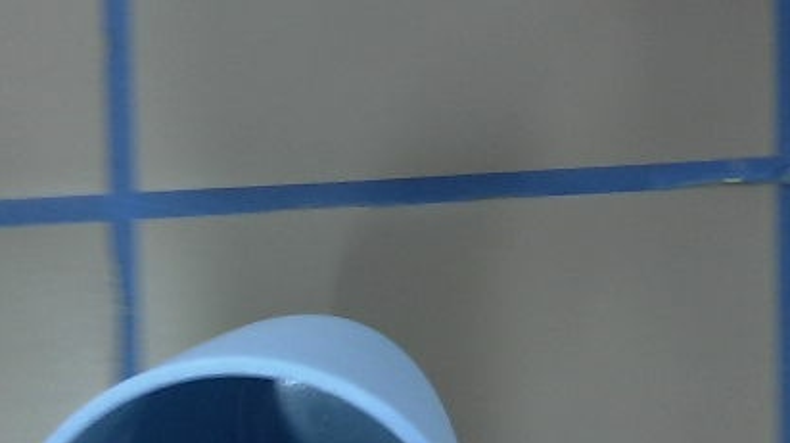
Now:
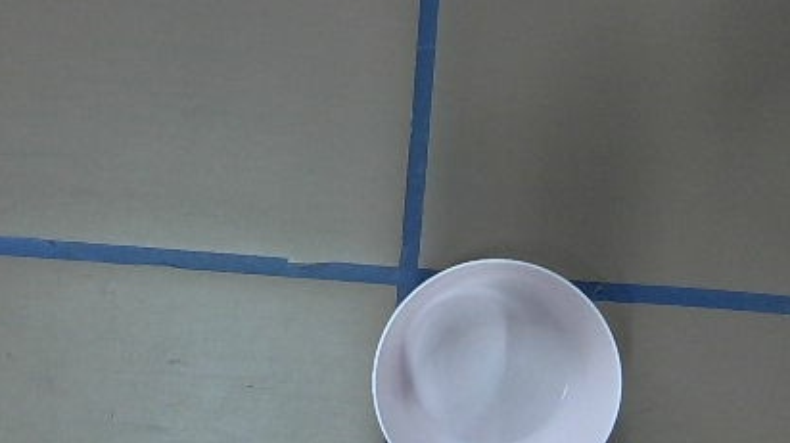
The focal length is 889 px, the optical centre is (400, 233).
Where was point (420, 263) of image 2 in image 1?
out of view
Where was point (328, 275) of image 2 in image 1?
out of view
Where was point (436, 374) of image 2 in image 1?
out of view
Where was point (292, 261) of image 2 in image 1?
out of view
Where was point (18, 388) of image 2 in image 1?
out of view
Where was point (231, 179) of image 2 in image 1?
out of view
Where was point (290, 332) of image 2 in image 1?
out of view
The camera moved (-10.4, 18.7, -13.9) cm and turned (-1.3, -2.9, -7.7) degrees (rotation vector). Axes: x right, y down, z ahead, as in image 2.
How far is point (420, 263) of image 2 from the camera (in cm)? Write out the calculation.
Match in image 1: out of view, so can't triangulate
Depth by eye ≈ 47.5 cm
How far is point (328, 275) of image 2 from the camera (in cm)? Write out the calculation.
Match in image 1: out of view, so can't triangulate
Depth by eye ≈ 47.6 cm
